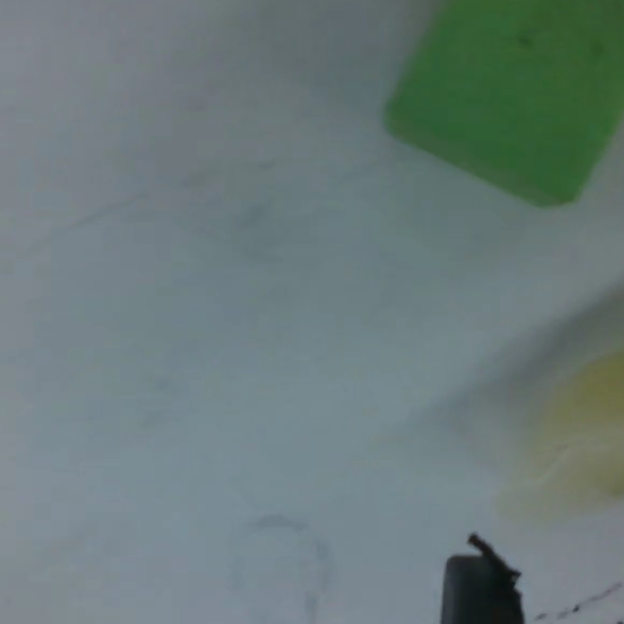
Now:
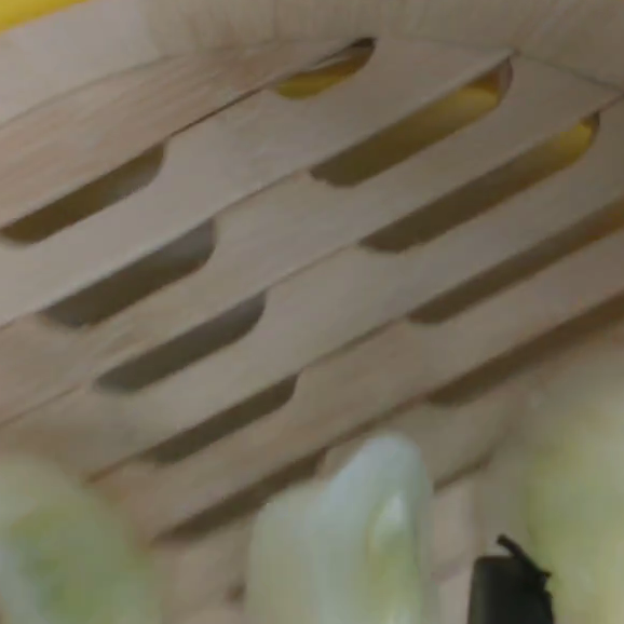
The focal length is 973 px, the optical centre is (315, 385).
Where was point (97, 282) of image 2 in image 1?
out of view
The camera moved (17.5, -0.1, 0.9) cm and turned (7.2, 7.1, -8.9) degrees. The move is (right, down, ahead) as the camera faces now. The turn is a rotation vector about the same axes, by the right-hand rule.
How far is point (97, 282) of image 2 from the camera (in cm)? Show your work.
Match in image 1: out of view, so can't triangulate
Depth by eye ≈ 15.9 cm
